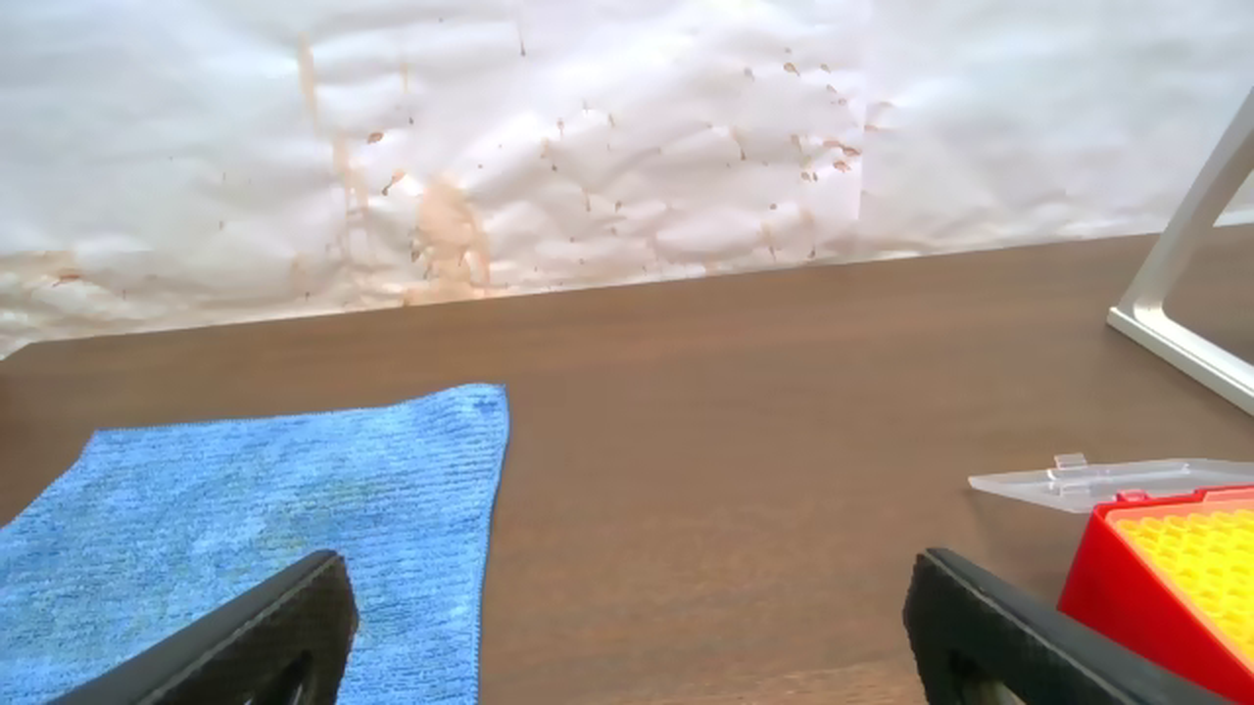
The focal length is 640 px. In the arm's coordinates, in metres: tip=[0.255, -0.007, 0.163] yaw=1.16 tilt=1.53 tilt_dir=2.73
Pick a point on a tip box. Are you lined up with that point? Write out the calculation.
Tip box: pixel (1166, 568)
Where the gripper would land, going straight down: below the picture
Gap right in the picture: about 0.189 m
Gap up in the picture: about 0.107 m
Picture right, in the arm's axes = (cos(yaw), sin(yaw)) = (cos(1.16), sin(1.16)) = (0.399, 0.917)
Picture up, in the arm's axes = (-sin(yaw), cos(yaw)) = (-0.917, 0.399)
Move = gap right * picture right + gap up * picture up = 0.189 * (0.399, 0.917) + 0.107 * (-0.917, 0.399) = (-0.023, 0.216) m
Goal = tip + move = (0.255, -0.007) + (-0.023, 0.216) = (0.232, 0.209) m
Length of the move = sqrt((-0.023)^2 + 0.216^2) = 0.217 m
Lined up (within 0.02 m)? 0.217 >= 0.02, so no
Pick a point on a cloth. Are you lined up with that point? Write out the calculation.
Cloth: pixel (257, 519)
Where the gripper would land, going straight down: below the picture
Gap right in the picture: about -0.232 m
Gap up in the picture: about 0.195 m
Picture right, in the arm's axes = (cos(yaw), sin(yaw)) = (cos(1.16), sin(1.16)) = (0.399, 0.917)
Picture up, in the arm's axes = (-sin(yaw), cos(yaw)) = (-0.917, 0.399)
Move = gap right * picture right + gap up * picture up = -0.232 * (0.399, 0.917) + 0.195 * (-0.917, 0.399) = (-0.271, -0.135) m
Goal = tip + move = (0.255, -0.007) + (-0.271, -0.135) = (-0.016, -0.142) m
Length of the move = sqrt((-0.271)^2 + (-0.135)^2) = 0.303 m
Lined up (within 0.02 m)? 0.303 >= 0.02, so no
